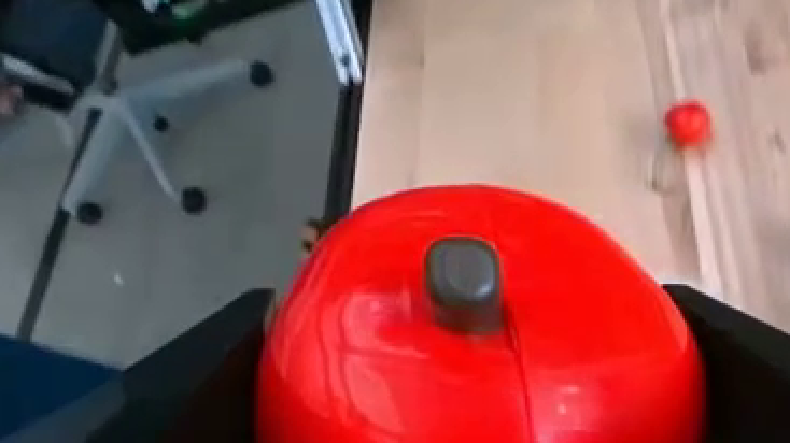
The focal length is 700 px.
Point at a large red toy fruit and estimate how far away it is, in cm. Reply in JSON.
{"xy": [478, 377], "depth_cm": 7.6}
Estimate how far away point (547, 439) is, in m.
0.074
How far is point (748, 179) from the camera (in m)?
0.390
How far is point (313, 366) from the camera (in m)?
0.080
